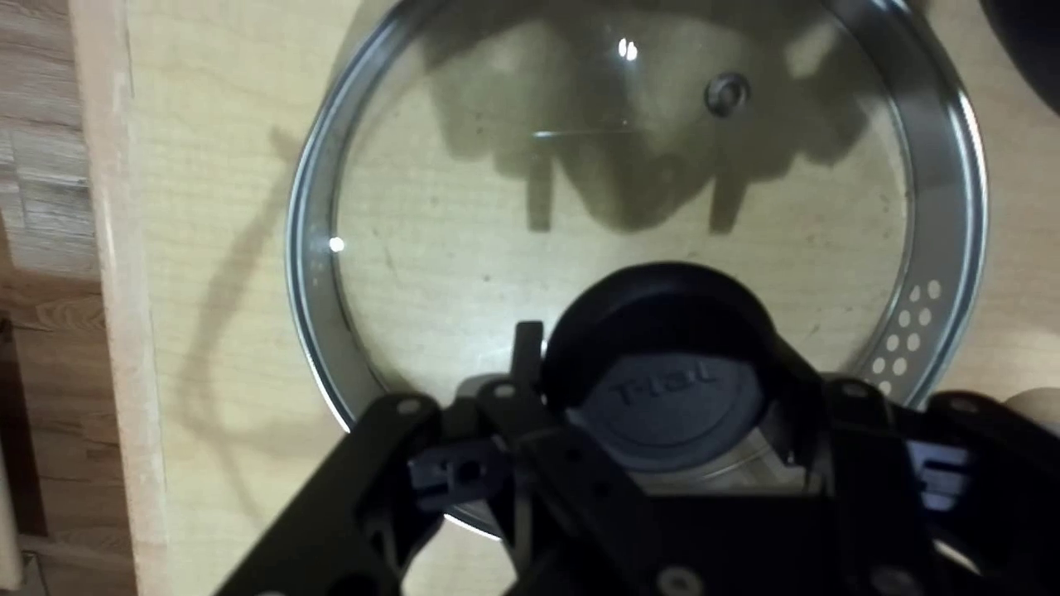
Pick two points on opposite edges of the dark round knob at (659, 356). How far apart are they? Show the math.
True span ≈ 4.8 cm
Edge pixels: (582, 294), (750, 430)
Span in the image = √((750 − 582)² + (430 − 294)²) = 216 px
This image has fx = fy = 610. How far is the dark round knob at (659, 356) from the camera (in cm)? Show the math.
Distance from the camera = focal length × true span ÷ span in the image = 610 × 4.8 ÷ 216 = 13.6 cm
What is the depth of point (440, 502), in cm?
11.6
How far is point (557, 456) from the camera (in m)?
0.10
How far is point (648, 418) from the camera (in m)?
0.13
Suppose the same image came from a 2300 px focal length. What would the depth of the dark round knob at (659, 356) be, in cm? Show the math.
Distance from the camera = focal length × true span ÷ span in the image = 2300 × 4.8 ÷ 216 = 51.1 cm
